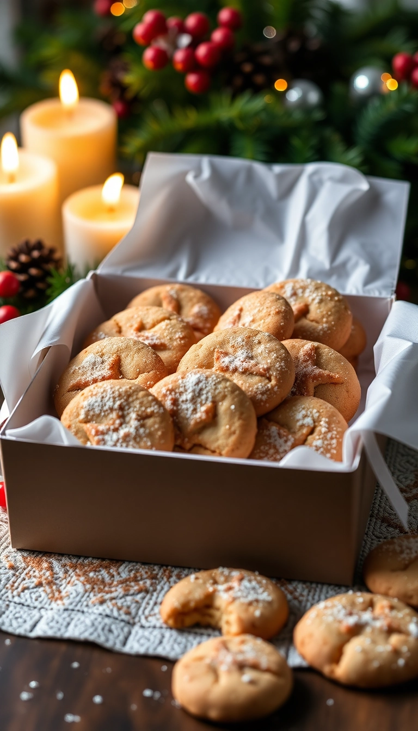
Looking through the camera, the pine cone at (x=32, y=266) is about 852 millimetres away.
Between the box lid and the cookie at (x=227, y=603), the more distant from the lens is the box lid.
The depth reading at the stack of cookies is 675 millimetres.
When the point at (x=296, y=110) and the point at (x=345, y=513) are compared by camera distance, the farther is the point at (x=296, y=110).
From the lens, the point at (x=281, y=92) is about 921 millimetres away.
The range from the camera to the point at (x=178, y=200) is 860 millimetres.
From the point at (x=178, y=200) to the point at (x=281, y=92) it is 134 millimetres.
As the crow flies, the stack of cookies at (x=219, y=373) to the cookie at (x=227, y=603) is 130 millimetres.
